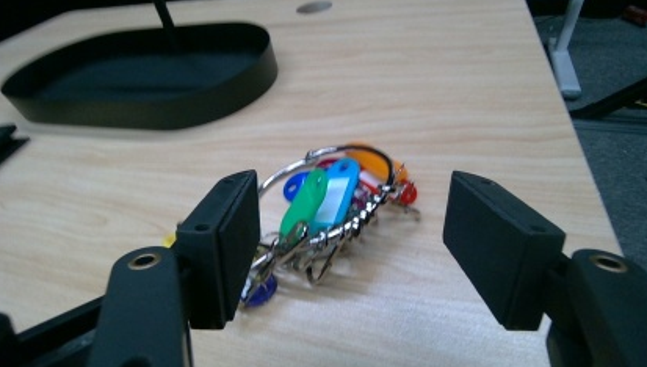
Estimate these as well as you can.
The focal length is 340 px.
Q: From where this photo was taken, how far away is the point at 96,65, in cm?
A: Depth: 41.9 cm.
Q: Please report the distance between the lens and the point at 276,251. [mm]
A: The point at 276,251 sits about 151 mm away.
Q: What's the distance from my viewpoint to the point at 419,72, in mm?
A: It's 286 mm away.
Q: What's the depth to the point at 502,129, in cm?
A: Maybe 21.9 cm.
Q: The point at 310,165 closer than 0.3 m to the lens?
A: Yes.
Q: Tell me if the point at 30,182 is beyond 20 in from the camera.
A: No.
